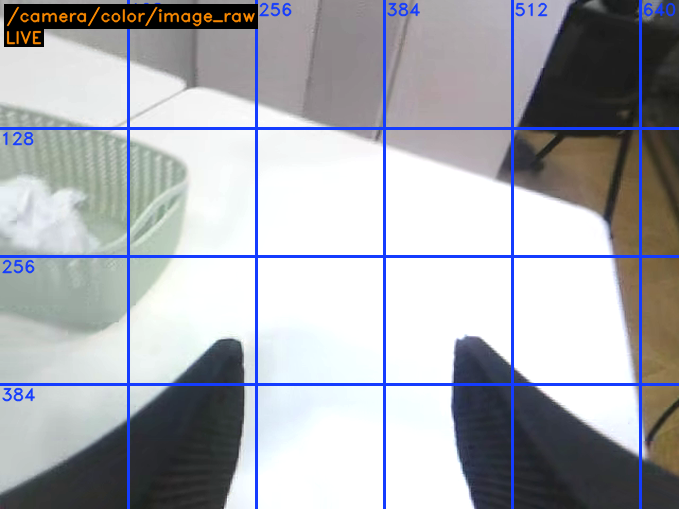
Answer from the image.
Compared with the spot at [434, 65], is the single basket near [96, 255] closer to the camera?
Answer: Yes.
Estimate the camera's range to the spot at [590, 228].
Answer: Around 26 inches.
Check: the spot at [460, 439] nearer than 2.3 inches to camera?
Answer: No.
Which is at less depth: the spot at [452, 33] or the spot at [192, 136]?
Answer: The spot at [192, 136], by the look of it.
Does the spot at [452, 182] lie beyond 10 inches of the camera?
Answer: Yes.
